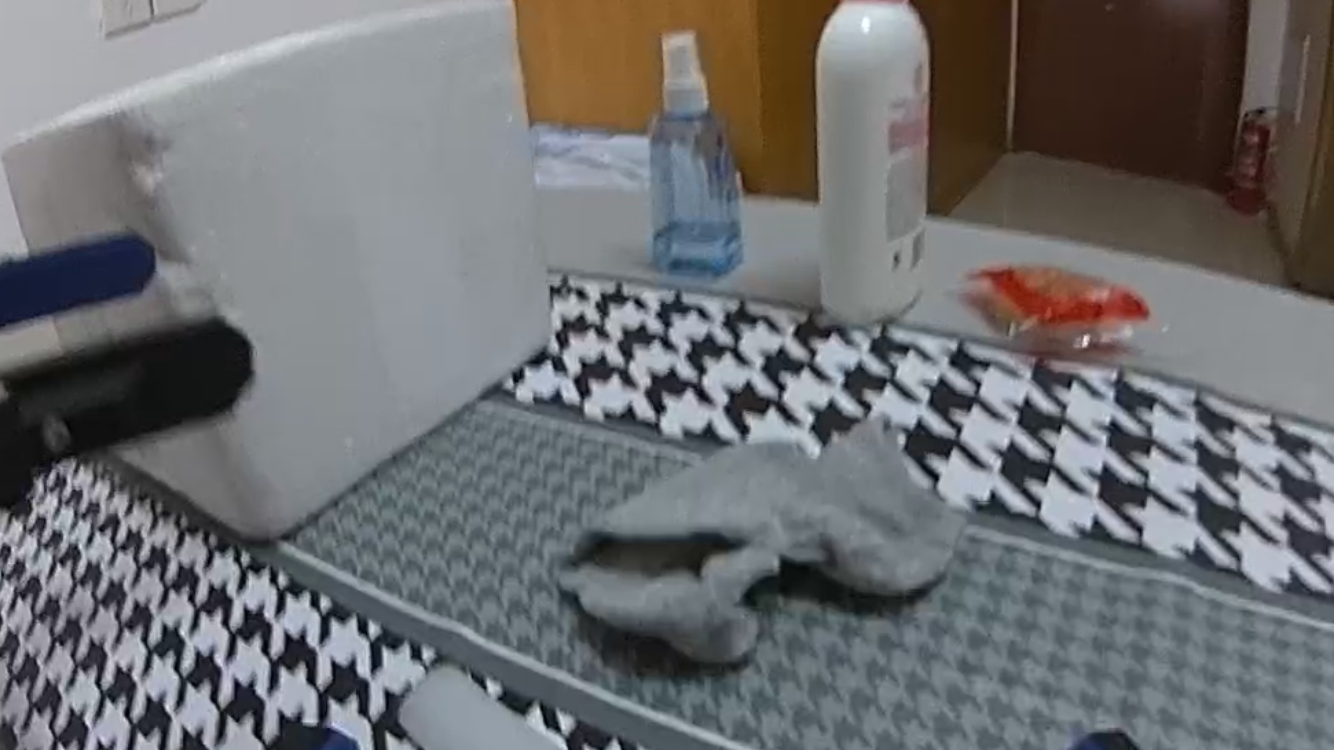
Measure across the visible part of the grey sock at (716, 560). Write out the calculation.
True size ~ 10.8 cm
Endpoints: (580, 611), (926, 483)
Size in pixels = sqrt((926 - 580)**2 + (611 - 483)**2) = 369 px
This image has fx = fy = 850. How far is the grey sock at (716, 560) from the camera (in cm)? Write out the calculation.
Distance from the camera = focal length * true size / size in pixels = 850 * 10.8 / 369 = 24.9 cm
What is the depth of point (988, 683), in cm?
20.7
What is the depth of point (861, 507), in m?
0.24
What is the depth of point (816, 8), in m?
1.46
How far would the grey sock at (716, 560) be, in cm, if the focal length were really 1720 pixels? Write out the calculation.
Distance from the camera = focal length * true size / size in pixels = 1720 * 10.8 / 369 = 50.3 cm
